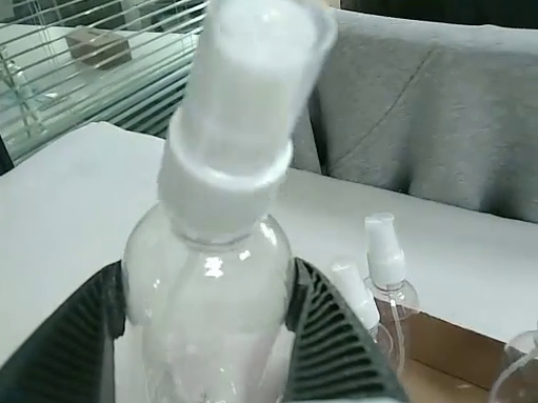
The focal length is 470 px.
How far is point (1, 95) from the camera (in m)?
0.842
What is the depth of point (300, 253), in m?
0.482
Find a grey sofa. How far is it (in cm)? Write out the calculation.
Location: (435, 106)
Endpoints: (422, 197), (439, 23)
Size in pixels = √((439 − 422)² + (197 − 23)²) = 175 px
Real size ≈ 17.4 cm
Depth = focal length × real size ÷ size in pixels = 470 × 17.4 ÷ 175 = 46.7 cm
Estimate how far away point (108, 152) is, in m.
0.734
